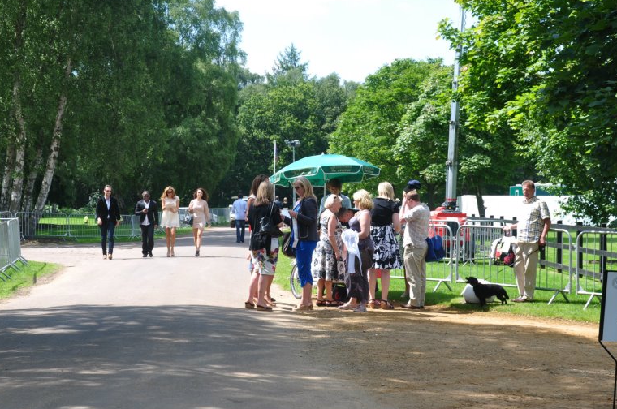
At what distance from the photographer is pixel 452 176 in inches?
1058

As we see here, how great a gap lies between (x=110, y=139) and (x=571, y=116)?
28.7 meters

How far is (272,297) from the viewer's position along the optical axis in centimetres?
1398

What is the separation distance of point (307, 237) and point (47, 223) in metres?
20.7

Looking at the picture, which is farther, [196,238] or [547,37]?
[196,238]

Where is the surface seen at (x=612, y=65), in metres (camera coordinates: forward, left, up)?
(6.74, -2.57, 1.18)

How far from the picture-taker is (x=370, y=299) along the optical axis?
13.1 m

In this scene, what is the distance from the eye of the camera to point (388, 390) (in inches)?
277

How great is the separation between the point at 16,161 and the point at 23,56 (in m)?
4.65

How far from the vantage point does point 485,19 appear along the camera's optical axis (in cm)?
2567

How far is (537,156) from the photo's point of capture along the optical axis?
28.7 metres

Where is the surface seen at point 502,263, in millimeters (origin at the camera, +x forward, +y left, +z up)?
(15159, -3675, -1117)

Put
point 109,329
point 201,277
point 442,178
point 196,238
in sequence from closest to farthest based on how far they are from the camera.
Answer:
1. point 109,329
2. point 201,277
3. point 196,238
4. point 442,178

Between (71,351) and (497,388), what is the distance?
14.1ft

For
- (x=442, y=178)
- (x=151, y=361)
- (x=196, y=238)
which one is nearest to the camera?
(x=151, y=361)

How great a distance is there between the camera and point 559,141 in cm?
2369

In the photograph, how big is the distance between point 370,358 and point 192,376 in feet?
7.29

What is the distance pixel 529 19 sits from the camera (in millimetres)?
21934

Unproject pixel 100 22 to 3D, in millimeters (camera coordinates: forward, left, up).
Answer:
(30995, 8144, 7127)

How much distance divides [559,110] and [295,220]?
5.85m

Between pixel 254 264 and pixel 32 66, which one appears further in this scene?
pixel 32 66

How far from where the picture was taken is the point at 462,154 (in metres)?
49.3
